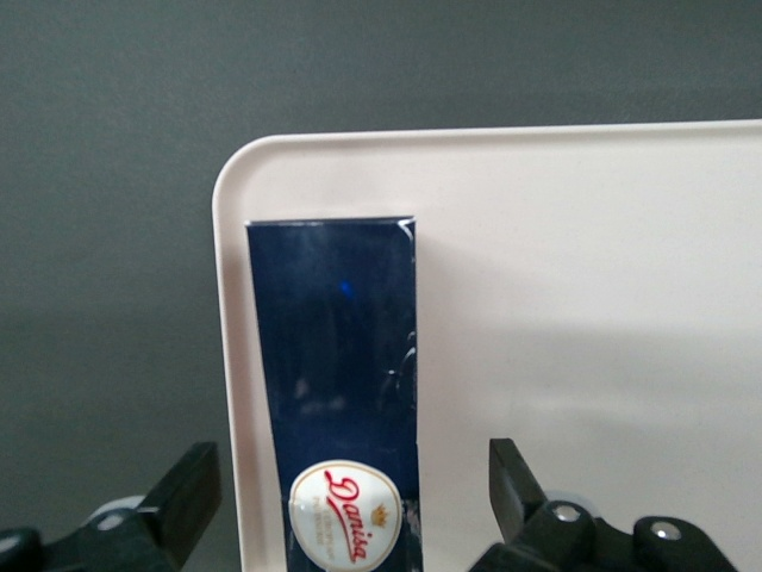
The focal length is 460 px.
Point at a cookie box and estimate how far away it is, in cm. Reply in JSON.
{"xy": [339, 346], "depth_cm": 14.6}
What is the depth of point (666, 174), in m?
0.22
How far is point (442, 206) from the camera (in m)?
0.23
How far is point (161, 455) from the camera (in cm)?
24.2
